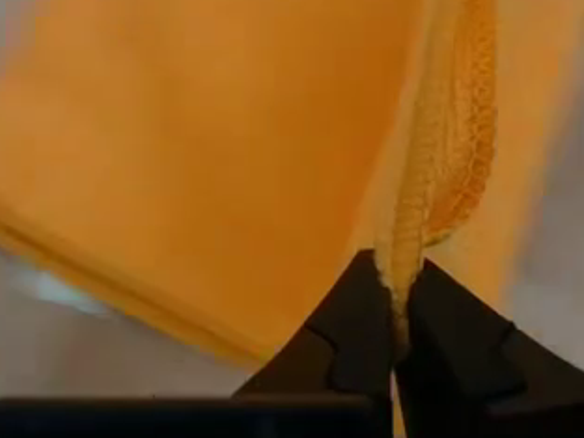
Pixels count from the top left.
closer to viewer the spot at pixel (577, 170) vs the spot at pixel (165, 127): spot at pixel (165, 127)
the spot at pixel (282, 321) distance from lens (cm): 18.1
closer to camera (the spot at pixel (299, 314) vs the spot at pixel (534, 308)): spot at pixel (299, 314)
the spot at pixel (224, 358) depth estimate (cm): 17.6
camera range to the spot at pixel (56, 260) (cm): 16.4
